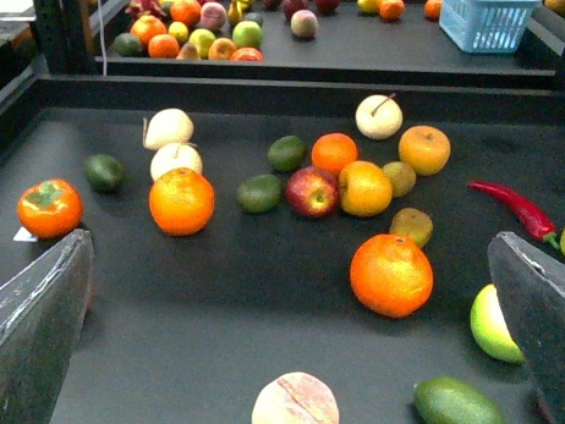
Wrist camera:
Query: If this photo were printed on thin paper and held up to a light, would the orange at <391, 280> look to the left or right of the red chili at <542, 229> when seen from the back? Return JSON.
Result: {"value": "right"}
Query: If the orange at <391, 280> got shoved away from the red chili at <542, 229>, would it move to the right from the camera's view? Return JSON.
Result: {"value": "no"}
